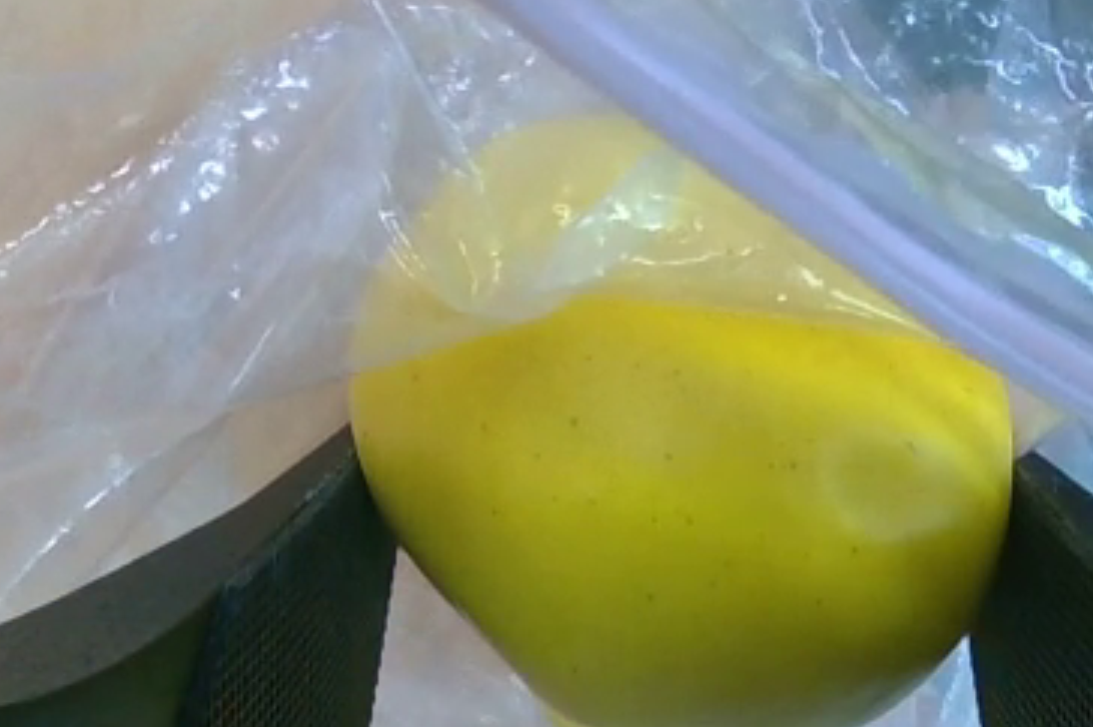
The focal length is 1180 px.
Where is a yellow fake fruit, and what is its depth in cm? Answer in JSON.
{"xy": [710, 485], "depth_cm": 10.8}
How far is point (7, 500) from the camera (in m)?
0.186
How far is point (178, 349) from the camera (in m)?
0.189
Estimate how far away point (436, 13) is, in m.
0.201
